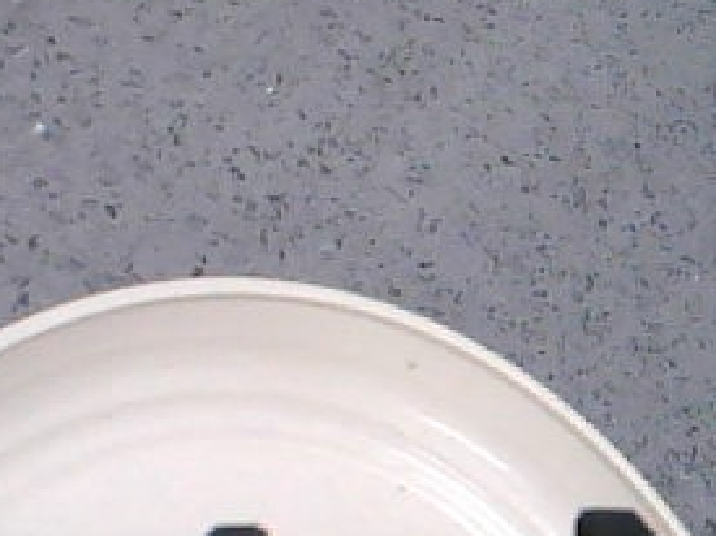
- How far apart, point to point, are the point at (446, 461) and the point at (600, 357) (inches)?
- Straight line: 2.9 inches.
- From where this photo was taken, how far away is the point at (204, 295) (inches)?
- Approximately 8.9 inches.
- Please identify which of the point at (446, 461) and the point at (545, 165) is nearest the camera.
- The point at (446, 461) is closest.
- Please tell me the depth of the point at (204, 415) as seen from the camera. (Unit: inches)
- About 9.0 inches from the camera.
